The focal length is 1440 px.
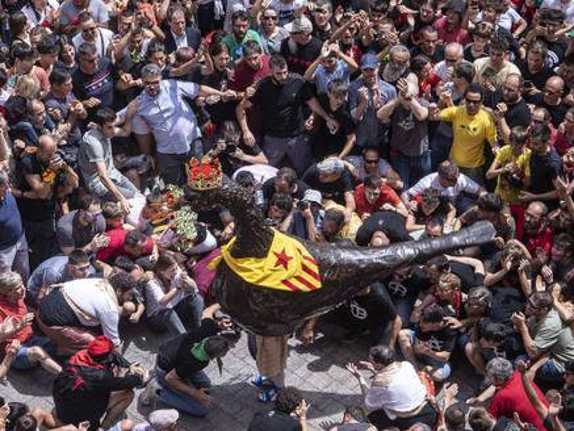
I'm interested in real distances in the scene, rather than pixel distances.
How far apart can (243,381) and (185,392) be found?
75 cm

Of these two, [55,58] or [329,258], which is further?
[55,58]

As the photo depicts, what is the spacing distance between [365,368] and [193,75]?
12.3 ft

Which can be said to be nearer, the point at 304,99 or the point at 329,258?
the point at 329,258

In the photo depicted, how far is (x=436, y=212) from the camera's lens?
530 inches

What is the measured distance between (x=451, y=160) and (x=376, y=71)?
3.64ft

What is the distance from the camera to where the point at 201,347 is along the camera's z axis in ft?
38.4

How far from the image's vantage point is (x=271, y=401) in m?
12.4

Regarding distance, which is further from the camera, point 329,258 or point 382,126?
point 382,126

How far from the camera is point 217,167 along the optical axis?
11.2 meters

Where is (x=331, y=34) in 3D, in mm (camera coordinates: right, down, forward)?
(454, -1848, 14861)

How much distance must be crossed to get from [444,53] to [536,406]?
451 cm

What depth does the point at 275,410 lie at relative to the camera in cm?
1118

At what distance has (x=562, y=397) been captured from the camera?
11566 millimetres

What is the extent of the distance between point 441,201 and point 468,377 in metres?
1.66

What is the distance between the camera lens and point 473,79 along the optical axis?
560 inches

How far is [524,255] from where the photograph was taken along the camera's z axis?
41.7ft

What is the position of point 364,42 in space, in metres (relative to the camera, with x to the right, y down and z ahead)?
(0.78, -1.74, 14.63)

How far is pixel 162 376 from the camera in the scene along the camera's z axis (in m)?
12.1

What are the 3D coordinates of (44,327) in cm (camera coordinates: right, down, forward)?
(-202, 94, 1192)

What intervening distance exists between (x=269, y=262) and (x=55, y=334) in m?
1.92
